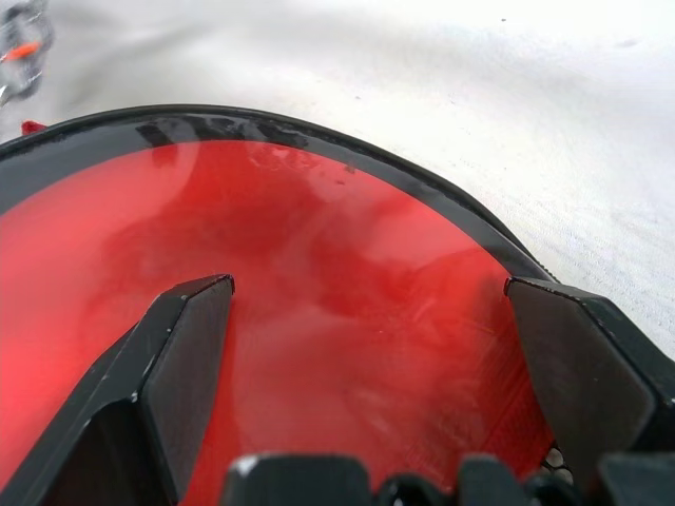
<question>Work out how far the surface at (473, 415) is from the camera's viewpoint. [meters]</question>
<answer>approx. 0.094 m</answer>
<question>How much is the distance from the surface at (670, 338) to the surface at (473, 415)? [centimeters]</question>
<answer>approx. 7.3 cm</answer>
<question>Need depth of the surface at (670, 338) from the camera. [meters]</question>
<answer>approx. 0.120 m</answer>
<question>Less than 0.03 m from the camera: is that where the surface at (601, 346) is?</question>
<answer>no</answer>
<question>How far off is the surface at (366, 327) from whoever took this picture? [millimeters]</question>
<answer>approx. 110 mm</answer>
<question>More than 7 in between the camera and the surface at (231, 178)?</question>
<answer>no</answer>
